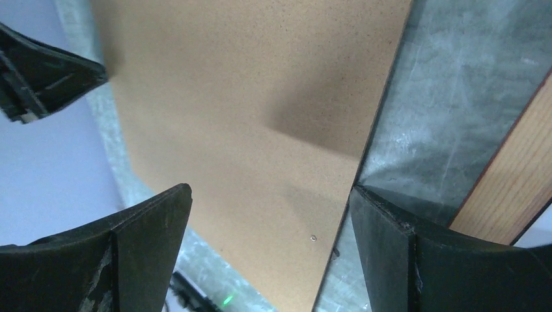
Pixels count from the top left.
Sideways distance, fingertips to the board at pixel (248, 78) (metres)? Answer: Left 0.015 m.
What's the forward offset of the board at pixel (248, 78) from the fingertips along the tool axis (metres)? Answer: Approximately 0.066 m.
